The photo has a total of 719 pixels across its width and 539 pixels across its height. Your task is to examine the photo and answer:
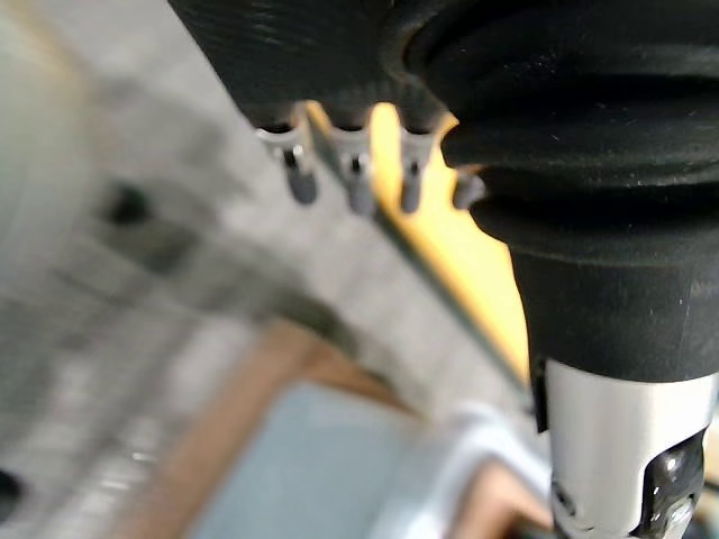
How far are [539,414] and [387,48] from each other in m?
0.116

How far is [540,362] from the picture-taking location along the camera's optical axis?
9.8 cm

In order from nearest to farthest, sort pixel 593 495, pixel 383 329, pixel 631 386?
pixel 631 386 → pixel 593 495 → pixel 383 329

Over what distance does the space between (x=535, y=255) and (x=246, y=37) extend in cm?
7.9

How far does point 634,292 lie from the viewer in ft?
0.211

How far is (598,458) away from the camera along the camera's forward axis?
10.4cm

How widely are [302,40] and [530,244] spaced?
0.214 feet

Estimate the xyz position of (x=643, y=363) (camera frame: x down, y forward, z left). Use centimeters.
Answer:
(1.7, 6.8, -5.6)

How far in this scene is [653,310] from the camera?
0.210 ft

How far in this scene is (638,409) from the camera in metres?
0.076

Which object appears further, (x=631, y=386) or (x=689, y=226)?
(x=631, y=386)

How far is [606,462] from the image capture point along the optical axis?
103 millimetres

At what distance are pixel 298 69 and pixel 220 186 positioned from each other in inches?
23.07

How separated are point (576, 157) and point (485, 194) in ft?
0.097

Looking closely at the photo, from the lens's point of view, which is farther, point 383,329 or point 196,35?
point 383,329

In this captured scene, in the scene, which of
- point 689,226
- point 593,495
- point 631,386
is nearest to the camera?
point 689,226

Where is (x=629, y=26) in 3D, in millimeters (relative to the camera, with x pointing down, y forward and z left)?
(-34, 45, -35)

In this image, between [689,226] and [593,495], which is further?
[593,495]

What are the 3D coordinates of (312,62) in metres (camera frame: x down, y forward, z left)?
(-0.051, 0.079, 0.013)

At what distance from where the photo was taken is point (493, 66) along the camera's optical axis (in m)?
0.056

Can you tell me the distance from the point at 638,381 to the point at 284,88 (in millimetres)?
108

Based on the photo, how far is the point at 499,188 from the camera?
0.071 meters

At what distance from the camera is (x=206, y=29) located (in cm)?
7.4
